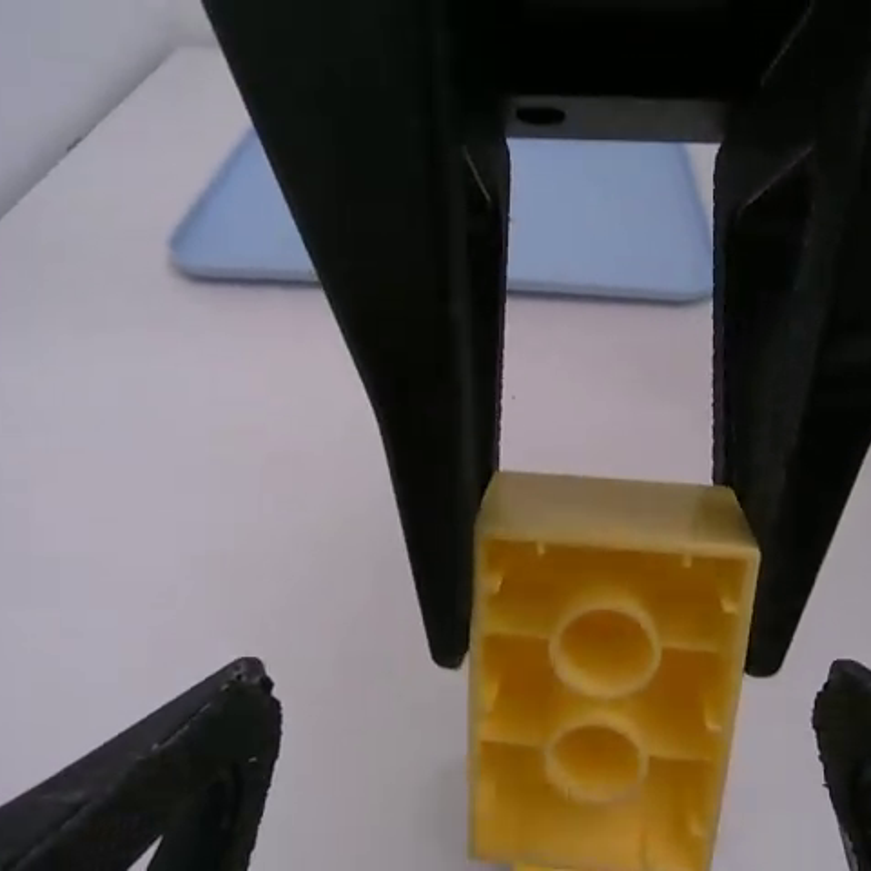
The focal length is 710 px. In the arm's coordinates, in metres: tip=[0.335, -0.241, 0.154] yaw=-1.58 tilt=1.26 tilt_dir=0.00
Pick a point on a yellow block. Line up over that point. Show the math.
Yellow block: at (606, 674)
Where the gripper would land: (543, 699)
Error right in the image ≈ 0.008 m
Error up in the image ≈ -0.003 m
Image right, in the arm's axes = (cos(yaw), sin(yaw)) = (cos(-1.58), sin(-1.58)) = (-0.009, -1.000)
Image up, in the arm's axes = (-sin(yaw), cos(yaw)) = (1.000, -0.009)
Move = error right × image right + error up × image up = 0.008 × (-0.009, -1.000) + (-0.003) × (1.000, -0.009) = (-0.003, -0.008) m
Goal = tip + move = (0.335, -0.241) + (-0.003, -0.008) = (0.332, -0.249) m
Length of the move = √((-0.003)² + (-0.008)²) = 0.009 m
Lined up already (within 0.02 m)? 0.009 < 0.02, so yes
